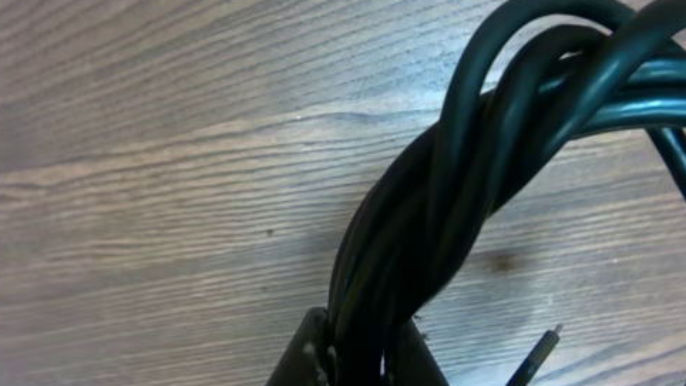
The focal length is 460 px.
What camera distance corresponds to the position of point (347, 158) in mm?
264

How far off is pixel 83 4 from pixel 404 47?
0.192 m

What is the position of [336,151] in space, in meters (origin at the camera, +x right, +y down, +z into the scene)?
(-0.003, -0.024, 0.265)

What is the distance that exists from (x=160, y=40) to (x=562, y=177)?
245 millimetres

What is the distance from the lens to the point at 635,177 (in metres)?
0.248

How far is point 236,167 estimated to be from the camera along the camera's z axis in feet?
0.891

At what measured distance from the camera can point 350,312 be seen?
78 mm

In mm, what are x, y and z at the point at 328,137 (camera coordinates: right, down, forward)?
(-8, -32, 265)

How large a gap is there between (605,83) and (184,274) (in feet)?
0.851

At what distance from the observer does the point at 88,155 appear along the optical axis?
0.920ft

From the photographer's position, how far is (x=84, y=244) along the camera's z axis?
0.930 feet

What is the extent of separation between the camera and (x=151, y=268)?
0.280 m

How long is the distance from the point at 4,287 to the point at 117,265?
0.071 metres

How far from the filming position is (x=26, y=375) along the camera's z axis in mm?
291

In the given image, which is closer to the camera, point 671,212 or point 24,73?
point 671,212

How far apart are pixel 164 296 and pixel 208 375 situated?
53 mm

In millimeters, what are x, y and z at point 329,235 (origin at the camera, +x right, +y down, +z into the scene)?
(-7, 24, 268)

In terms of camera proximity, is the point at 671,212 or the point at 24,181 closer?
the point at 671,212

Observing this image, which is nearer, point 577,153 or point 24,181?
point 577,153

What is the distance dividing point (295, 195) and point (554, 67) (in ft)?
0.701

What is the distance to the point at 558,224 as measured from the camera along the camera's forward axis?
0.834 feet
